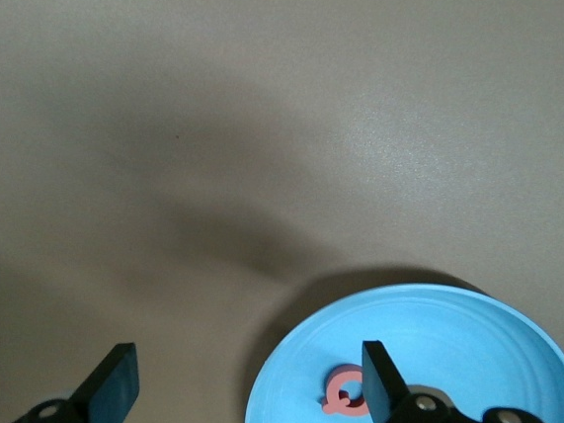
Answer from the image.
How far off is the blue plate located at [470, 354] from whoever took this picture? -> Looks like 23.1 cm.
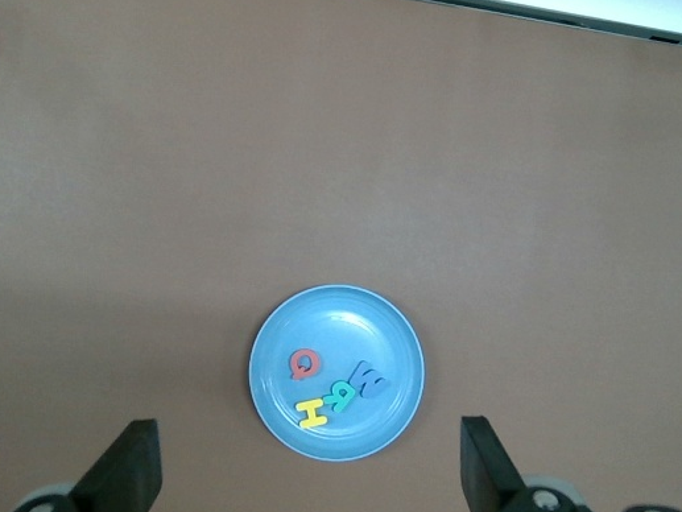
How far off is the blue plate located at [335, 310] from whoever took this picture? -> Looks like 59.7 cm.
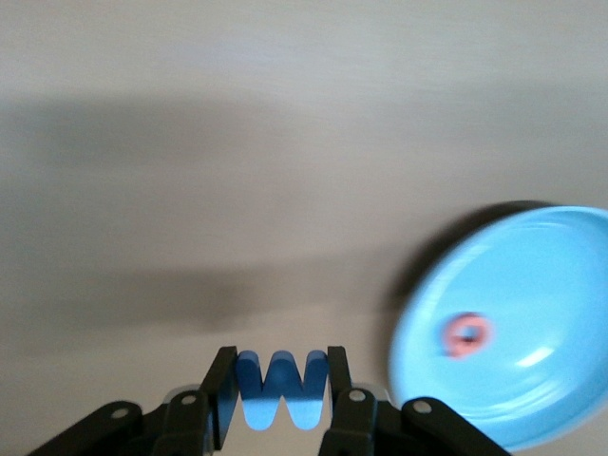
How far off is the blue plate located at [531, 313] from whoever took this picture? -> Looks like 26.5 cm.
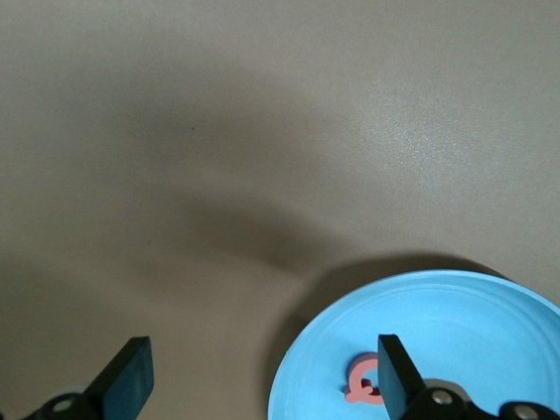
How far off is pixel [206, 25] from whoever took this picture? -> Looks like 20.9 cm.
